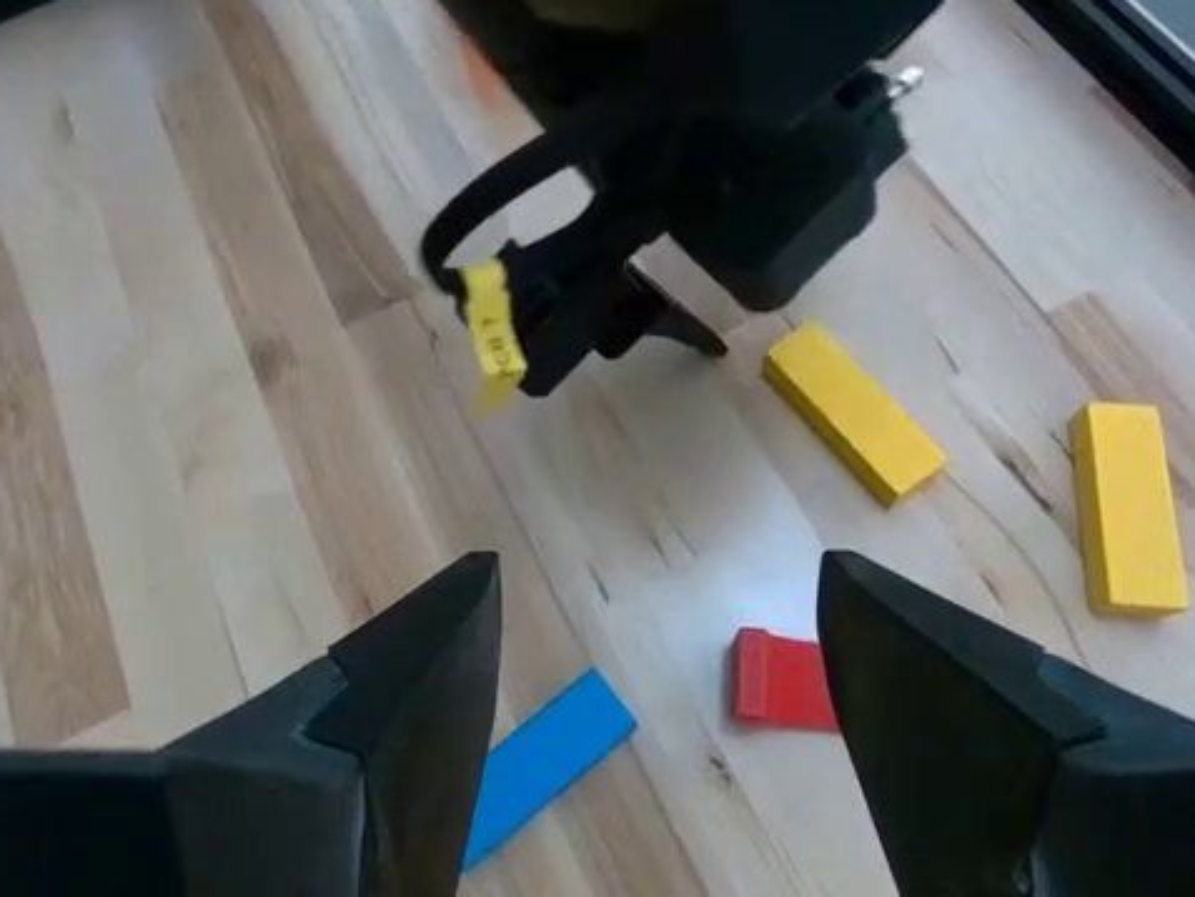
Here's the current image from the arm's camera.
Question: What does the yellow block at [888, 449] measure across, in mm? Just the number.
Answer: 28

Question: Before I go further, how long is the yellow block at [888, 449], in mm? Just the number.
Answer: 75

Question: Give the depth of the blue block at [582, 725] relative to the camera. I need it in mm. Just the number.
Answer: 277

